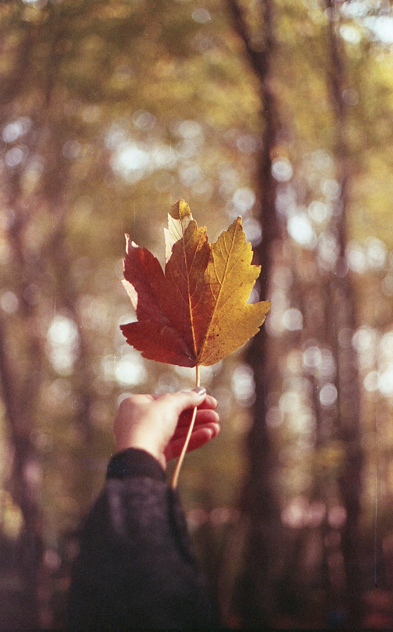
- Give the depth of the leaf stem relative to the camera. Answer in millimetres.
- 336 millimeters.
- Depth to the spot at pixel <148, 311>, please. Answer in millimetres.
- 382 millimeters.
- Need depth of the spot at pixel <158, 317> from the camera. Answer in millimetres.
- 384 millimeters.
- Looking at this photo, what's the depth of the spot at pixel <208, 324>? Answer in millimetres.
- 373 millimeters.
